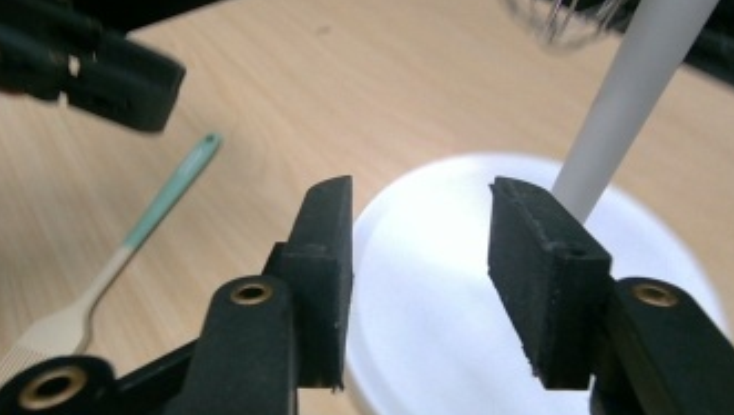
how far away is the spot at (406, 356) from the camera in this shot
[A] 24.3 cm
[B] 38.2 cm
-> A
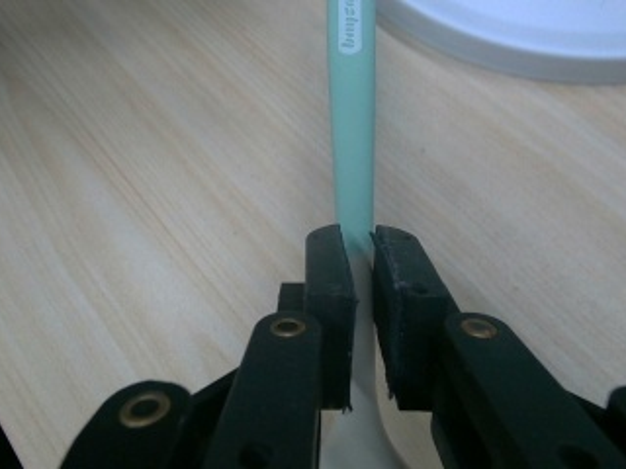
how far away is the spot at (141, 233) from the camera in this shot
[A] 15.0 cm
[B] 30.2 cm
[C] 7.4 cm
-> A
